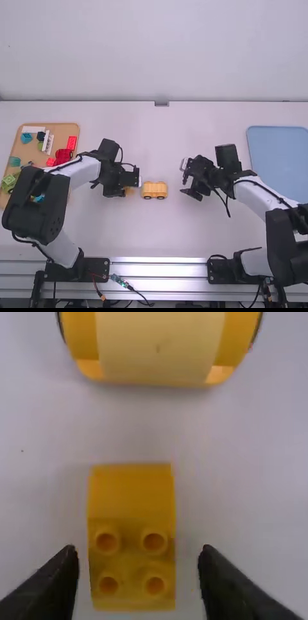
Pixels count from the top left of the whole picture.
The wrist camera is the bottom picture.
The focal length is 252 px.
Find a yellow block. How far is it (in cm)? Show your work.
Location: (131, 499)
Endpoints: (87, 538), (175, 536)
Span in the image = √((175 - 87)² + (538 - 536)²) = 88 px
True span ≈ 3.0 cm
Distance from the camera = focal length · true span / span in the image = 252 · 3.0 / 88 = 8.6 cm
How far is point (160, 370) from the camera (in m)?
0.074
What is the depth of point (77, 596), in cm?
11.5
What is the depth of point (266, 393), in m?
0.099
